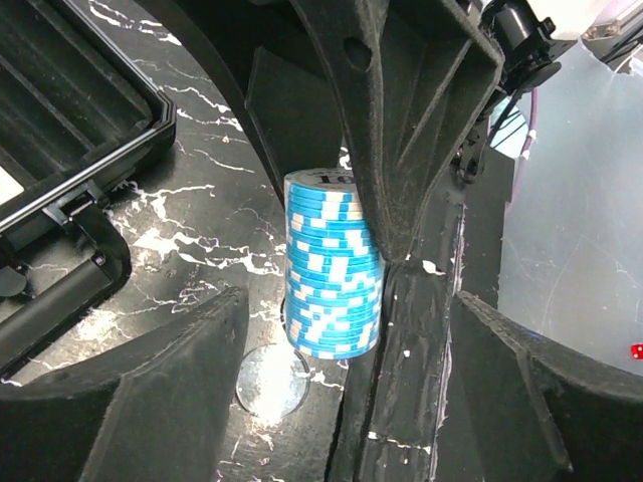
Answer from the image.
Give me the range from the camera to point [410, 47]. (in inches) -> 5.4in
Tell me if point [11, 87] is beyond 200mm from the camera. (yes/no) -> Yes
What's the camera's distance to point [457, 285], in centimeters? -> 43.3cm
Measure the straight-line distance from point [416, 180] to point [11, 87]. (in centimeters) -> 32.8cm
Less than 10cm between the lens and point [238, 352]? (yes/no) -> No
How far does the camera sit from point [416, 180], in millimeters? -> 154mm
